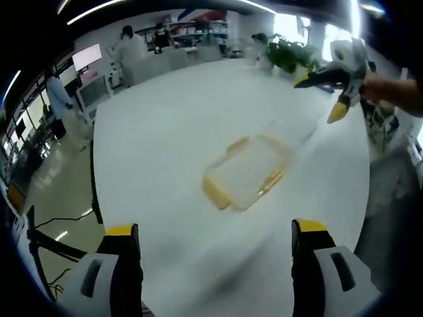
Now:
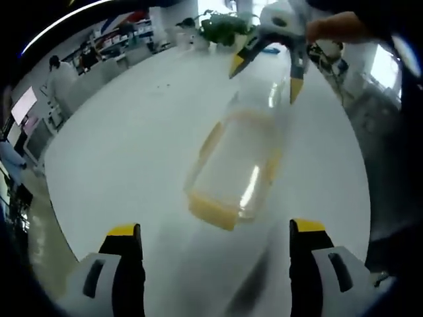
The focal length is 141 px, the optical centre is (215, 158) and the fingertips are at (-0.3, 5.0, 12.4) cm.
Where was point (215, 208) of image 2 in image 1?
[217, 189]
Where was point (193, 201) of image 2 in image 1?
[205, 180]
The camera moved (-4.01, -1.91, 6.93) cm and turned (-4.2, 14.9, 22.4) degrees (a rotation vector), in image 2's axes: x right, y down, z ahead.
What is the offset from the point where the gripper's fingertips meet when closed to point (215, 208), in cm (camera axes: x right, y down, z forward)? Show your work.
In image 1: (217, 189)
Lens distortion: small
Corrected for the turn = (217, 189) rotated by (4.2, -14.9, -22.4) degrees = (191, 183)
Shift in y = 183 - 208 = -25 px
Pixels from centre = 183 - 158 = 25 px
Depth = (focal length * move down - pixels from centre * move ahead) / shift = (141 * (-1.91) - 25 * 6.93) / (-25) = (-269.31 - 173.25) / (-25) = -442.56 / (-25) = 17.7 cm
Right of the camera: about 0.0 cm
Down from the camera: about 6.6 cm
From the fingertips = (right, down, depth) - fingertips = (0.0, 6.6, 17.7) - (-0.3, 5.0, 12.4) = (0.3, 1.6, 5.3) cm
Between the fingers? no
